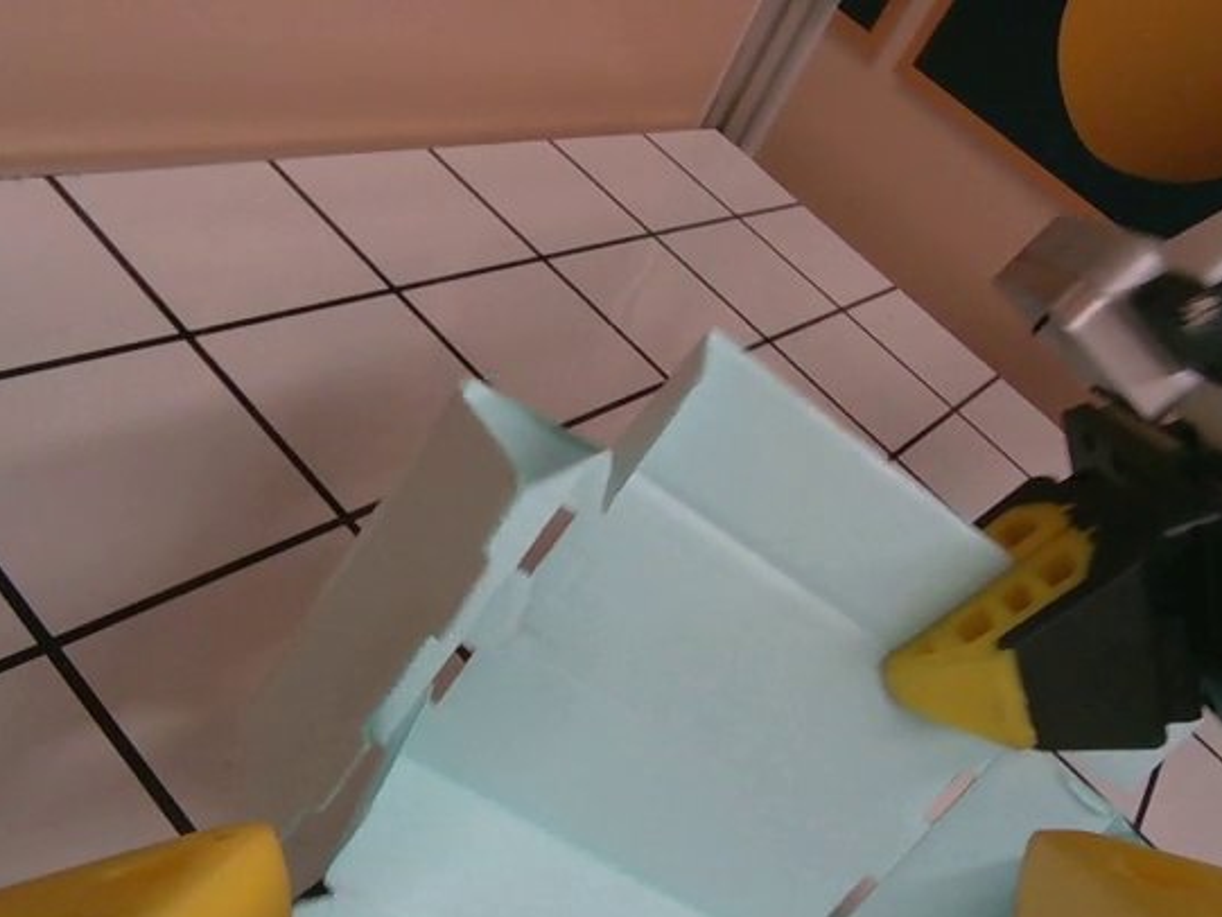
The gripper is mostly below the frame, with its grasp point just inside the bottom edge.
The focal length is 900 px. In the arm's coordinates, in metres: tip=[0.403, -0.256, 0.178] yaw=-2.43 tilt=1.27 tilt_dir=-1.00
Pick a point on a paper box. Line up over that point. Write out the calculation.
Paper box: pixel (660, 848)
Spot straight below the gripper: below the picture
Error right in the picture: about 0.071 m
Error up in the picture: about 0.082 m
Picture right, in the arm's axes = (cos(yaw), sin(yaw)) = (cos(-2.43), sin(-2.43)) = (-0.757, -0.653)
Picture up, in the arm's axes = (-sin(yaw), cos(yaw)) = (0.653, -0.757)
Move = error right * picture right + error up * picture up = 0.071 * (-0.757, -0.653) + 0.082 * (0.653, -0.757) = (0.000, -0.108) m
New position = tip + move = (0.403, -0.256) + (0.000, -0.108) = (0.403, -0.364) m
Length of the move = sqrt(0.000^2 + (-0.108)^2) = 0.108 m
Lined up to begin with (within 0.02 m)? 0.108 >= 0.02, so no
